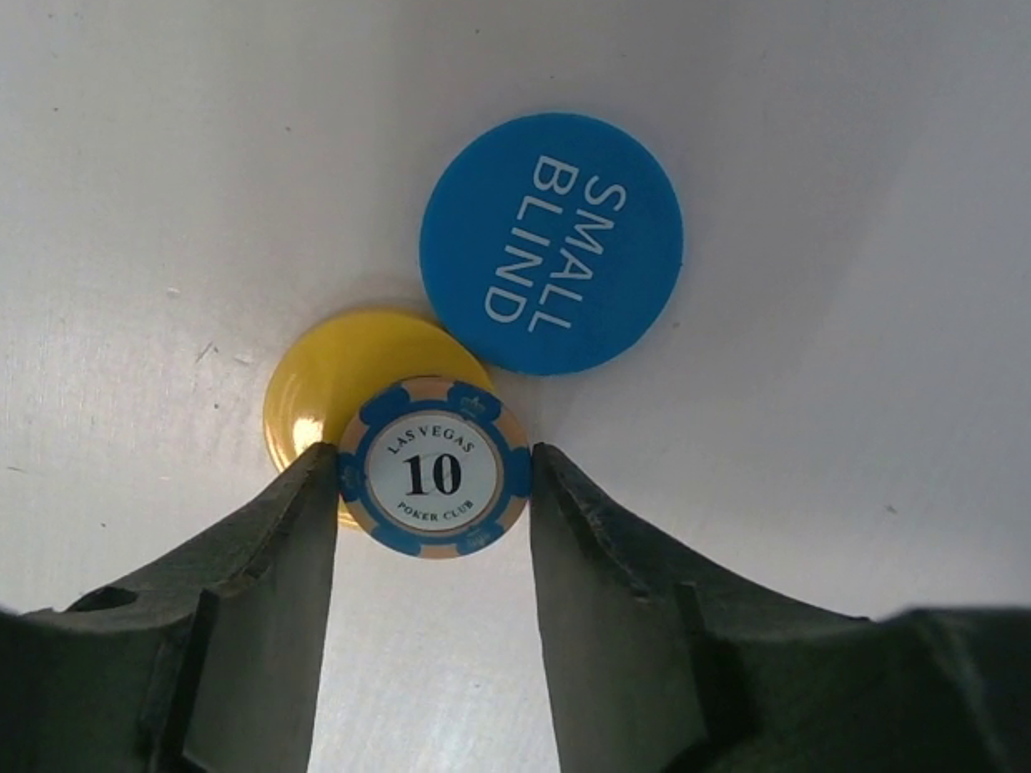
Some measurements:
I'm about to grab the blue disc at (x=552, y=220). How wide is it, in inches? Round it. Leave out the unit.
2

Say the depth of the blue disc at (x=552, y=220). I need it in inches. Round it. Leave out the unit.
5

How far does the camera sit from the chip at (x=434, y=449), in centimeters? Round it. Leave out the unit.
14

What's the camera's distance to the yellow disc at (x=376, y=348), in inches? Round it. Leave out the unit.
6

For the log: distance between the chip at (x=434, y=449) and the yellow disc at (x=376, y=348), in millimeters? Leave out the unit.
23

